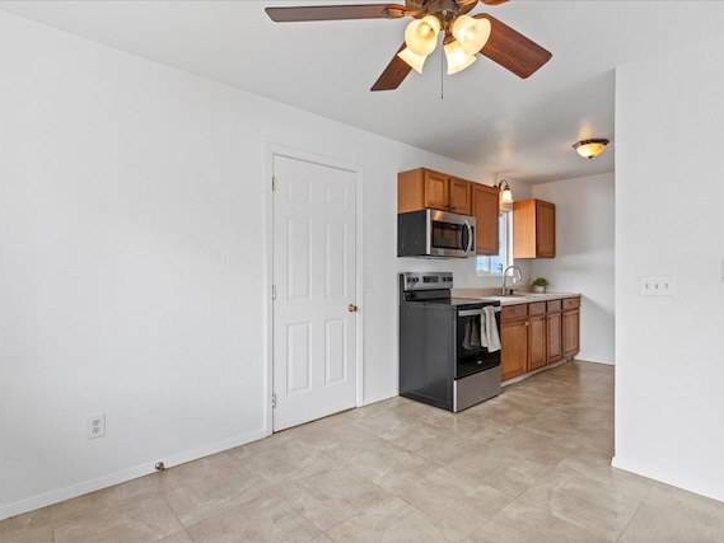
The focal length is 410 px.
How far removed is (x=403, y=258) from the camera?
12.8 feet

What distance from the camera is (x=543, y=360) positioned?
4638 millimetres

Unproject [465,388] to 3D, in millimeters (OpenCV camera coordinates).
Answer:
(876, 995, 3469)

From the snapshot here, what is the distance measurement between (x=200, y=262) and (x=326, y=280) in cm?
104

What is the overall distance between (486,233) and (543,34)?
2544 mm

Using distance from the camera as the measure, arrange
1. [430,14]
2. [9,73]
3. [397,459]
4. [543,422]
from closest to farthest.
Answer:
[430,14], [9,73], [397,459], [543,422]

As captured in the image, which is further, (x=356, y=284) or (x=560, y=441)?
(x=356, y=284)

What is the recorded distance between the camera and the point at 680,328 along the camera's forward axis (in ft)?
7.32

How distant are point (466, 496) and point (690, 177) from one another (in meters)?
2.09

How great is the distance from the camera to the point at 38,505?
2.05 metres

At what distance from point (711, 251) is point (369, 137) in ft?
8.37

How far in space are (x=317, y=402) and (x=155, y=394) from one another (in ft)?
4.07

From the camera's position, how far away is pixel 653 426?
232cm

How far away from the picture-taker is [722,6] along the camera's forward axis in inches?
73.8

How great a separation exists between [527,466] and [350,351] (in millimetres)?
1588

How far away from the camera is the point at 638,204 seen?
237 centimetres

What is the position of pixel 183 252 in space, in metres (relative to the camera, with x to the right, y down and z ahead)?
(-1.10, -0.12, 2.53)

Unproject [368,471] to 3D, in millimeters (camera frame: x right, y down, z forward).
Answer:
(37, 1181, 2414)

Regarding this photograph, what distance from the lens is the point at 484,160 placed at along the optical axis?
4533 mm

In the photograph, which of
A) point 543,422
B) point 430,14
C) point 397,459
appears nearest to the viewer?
point 430,14

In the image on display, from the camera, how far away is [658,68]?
2298 mm

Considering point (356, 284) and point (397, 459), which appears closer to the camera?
point (397, 459)

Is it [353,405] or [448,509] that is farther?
[353,405]
